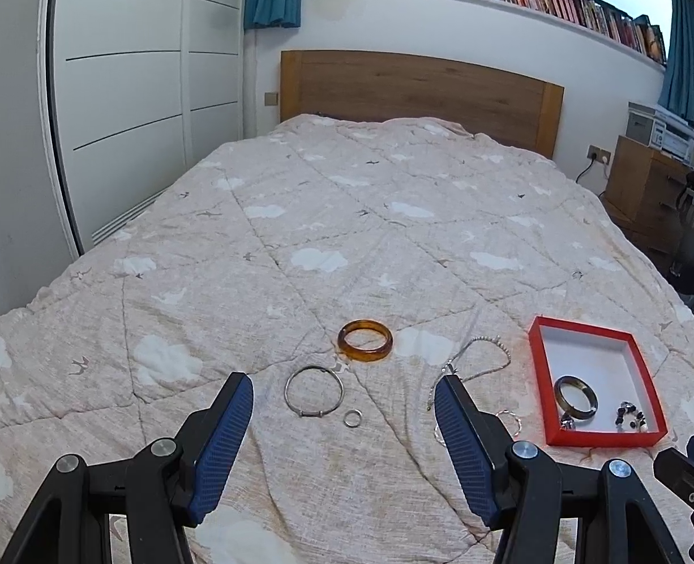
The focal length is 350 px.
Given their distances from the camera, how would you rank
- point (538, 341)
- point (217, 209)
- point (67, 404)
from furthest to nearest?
point (217, 209) > point (538, 341) > point (67, 404)

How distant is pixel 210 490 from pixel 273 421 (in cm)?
32.0

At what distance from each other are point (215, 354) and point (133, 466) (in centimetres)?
38.8

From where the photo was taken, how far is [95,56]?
28.33 inches

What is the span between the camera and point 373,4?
1.459 m

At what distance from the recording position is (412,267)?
64.6 cm

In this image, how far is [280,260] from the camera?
643mm

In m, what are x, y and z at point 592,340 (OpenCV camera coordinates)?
(0.410, 0.095, 0.472)

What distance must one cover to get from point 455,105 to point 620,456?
1781mm

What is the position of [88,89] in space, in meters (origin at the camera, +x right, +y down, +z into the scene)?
(-0.812, -0.615, 0.746)

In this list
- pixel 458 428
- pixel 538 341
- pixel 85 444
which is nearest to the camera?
pixel 458 428

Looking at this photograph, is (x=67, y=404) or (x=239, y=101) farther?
(x=239, y=101)

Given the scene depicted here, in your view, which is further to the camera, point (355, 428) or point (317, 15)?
point (317, 15)

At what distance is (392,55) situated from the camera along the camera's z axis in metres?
1.563

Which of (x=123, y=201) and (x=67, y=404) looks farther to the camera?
(x=123, y=201)

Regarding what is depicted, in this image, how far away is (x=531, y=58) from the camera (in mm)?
1420

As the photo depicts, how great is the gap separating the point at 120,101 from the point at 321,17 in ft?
4.071

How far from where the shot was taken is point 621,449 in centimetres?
31.2

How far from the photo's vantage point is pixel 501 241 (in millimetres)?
782

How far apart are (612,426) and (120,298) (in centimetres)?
78.3

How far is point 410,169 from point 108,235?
110.8cm

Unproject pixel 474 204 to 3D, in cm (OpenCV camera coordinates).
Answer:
(38.0, -23.1, 97.6)

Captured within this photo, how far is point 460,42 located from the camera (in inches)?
58.23
